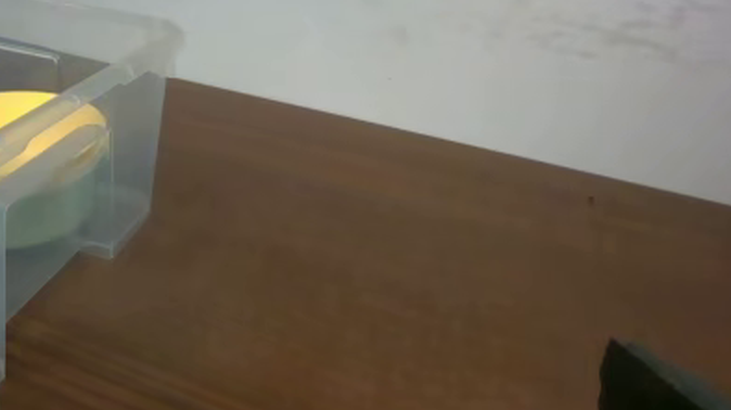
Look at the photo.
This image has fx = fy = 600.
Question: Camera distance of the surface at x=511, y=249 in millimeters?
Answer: 475

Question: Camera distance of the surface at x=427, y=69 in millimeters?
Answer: 598

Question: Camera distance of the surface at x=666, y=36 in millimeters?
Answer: 546

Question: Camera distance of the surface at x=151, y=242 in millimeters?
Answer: 396

